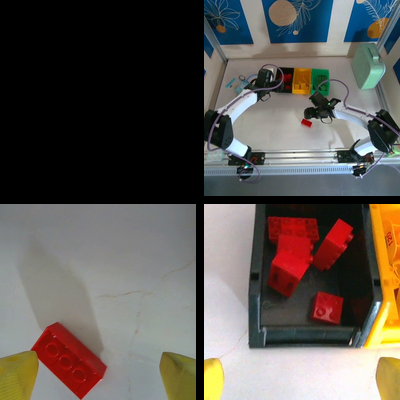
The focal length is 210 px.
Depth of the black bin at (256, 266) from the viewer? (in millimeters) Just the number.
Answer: 176
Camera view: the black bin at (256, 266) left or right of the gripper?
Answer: left
